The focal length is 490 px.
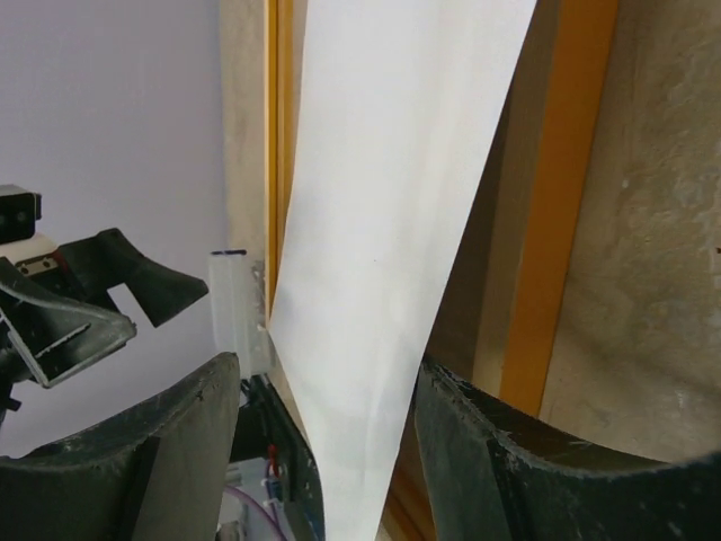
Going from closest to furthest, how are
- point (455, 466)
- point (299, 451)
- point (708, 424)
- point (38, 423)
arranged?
point (455, 466)
point (708, 424)
point (299, 451)
point (38, 423)

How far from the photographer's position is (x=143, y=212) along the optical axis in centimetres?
74.9

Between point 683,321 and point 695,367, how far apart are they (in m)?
0.01

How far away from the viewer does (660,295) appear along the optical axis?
0.434 ft

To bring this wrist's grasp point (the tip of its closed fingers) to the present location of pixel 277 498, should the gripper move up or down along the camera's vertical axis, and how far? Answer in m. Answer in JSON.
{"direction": "down", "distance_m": 0.253}

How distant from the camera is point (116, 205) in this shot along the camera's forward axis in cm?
73.1

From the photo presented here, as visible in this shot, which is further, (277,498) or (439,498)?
(277,498)

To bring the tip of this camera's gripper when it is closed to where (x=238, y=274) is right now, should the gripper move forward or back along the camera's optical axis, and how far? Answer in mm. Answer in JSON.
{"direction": "forward", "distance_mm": 379}

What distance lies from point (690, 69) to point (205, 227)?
0.75 m

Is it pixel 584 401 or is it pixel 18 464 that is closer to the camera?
pixel 18 464

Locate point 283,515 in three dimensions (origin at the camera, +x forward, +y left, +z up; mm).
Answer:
(580, 94, -296)

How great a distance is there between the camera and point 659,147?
13.0 cm

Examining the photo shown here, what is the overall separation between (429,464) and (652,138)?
0.332 feet

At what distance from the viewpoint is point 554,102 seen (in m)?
0.15

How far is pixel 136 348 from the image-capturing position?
79.1cm

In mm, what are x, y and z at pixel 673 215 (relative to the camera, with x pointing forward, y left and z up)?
(127, -78, 14)

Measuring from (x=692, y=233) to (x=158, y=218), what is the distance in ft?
2.48

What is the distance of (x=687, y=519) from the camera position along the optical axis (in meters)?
0.04

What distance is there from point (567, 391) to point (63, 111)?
0.76 m

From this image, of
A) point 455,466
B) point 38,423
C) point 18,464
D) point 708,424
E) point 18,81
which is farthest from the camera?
point 38,423

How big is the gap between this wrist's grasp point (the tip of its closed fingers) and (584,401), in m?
0.08

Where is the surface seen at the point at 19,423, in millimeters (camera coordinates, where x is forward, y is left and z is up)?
(739, 546, -245)

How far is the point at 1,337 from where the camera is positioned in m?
0.40

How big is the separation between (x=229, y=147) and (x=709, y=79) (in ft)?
2.20

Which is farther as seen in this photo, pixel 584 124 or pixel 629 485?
pixel 584 124

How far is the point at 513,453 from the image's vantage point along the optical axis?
0.232ft

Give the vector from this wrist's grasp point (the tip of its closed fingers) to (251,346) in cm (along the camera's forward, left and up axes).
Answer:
(38.4, 10.9, -5.5)
